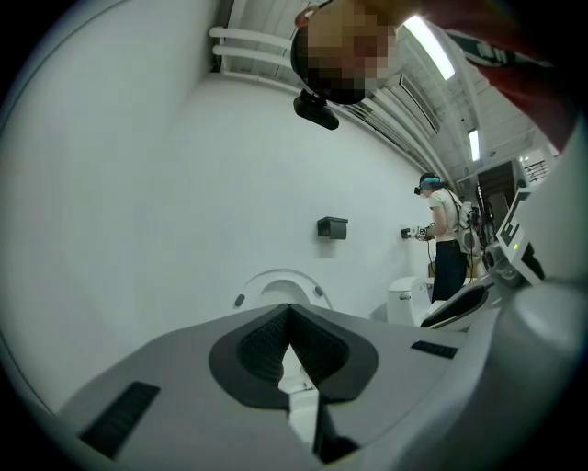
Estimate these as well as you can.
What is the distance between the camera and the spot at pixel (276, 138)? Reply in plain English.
About 35 inches.
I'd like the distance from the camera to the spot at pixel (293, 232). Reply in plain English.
About 31 inches from the camera.
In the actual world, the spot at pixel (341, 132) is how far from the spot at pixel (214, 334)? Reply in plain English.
~69 inches
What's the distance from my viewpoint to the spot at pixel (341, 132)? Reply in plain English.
It's 49 inches away.
